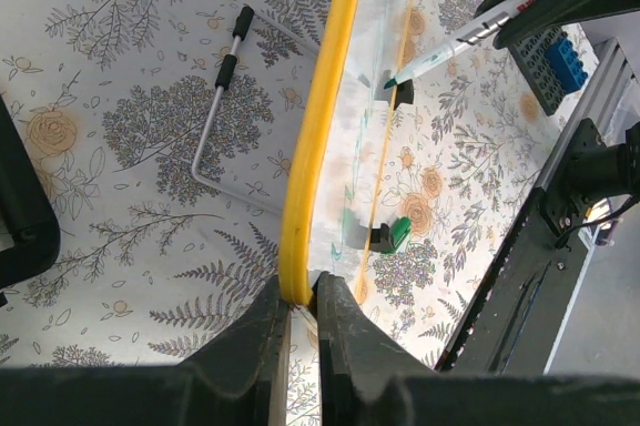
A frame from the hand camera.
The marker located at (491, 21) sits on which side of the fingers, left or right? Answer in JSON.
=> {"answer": "right"}
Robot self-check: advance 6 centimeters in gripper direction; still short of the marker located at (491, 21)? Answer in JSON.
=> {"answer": true}
